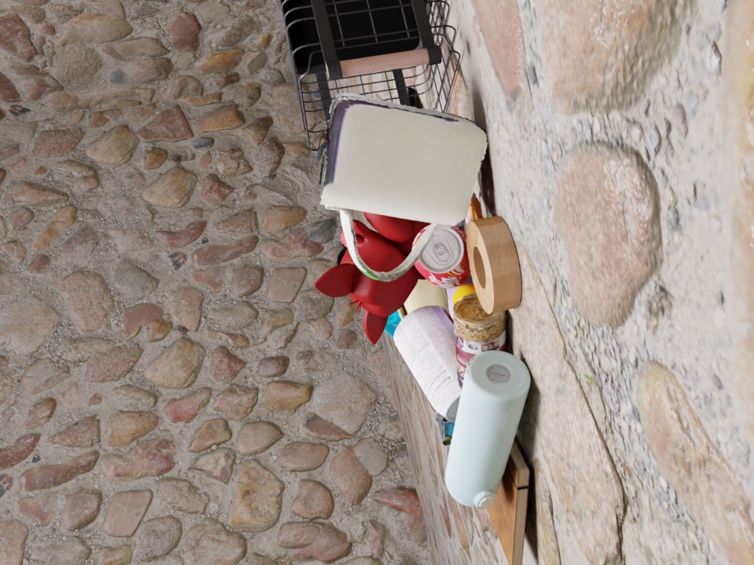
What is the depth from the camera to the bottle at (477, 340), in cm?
78.0
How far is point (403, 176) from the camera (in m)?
0.674
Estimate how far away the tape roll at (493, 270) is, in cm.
71.1
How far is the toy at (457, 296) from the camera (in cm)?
88.9
